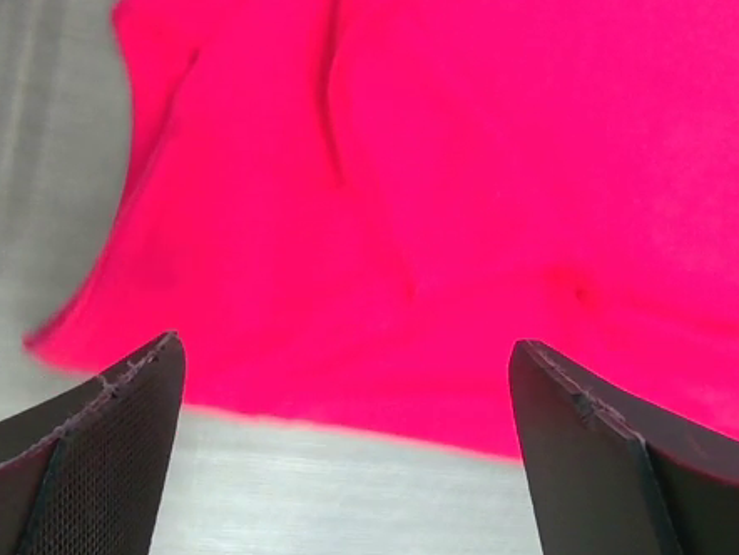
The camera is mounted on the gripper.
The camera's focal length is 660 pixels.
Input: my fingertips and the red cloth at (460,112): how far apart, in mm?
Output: 186
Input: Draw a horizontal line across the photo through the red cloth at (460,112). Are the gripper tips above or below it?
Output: below
